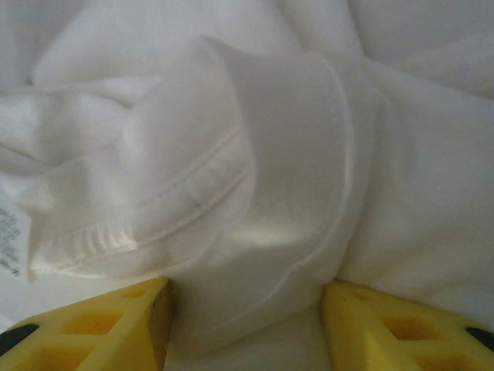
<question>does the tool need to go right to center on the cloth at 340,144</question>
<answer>yep</answer>
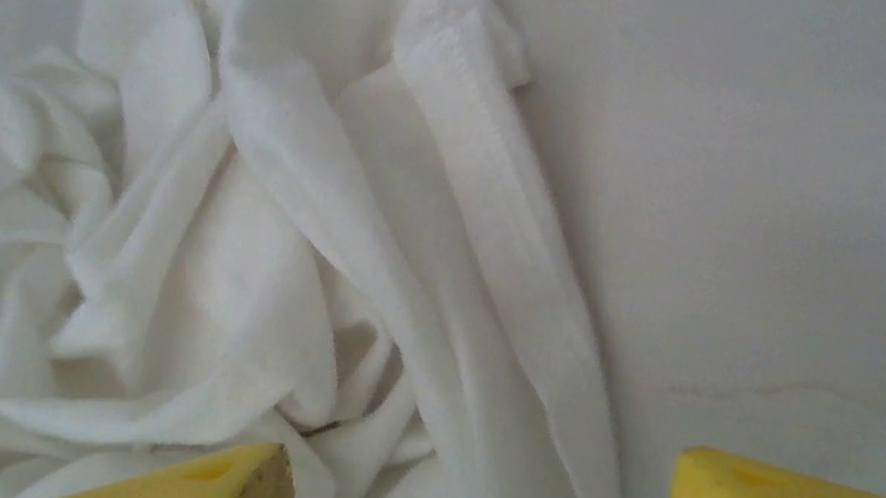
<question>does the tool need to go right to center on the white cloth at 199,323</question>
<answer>nope</answer>
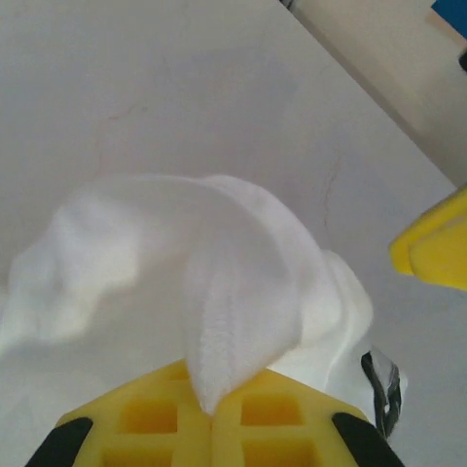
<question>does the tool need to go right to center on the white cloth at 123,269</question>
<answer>nope</answer>
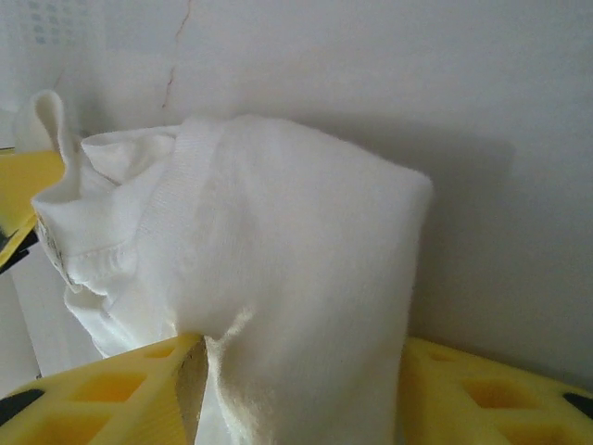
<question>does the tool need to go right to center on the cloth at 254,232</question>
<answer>nope</answer>
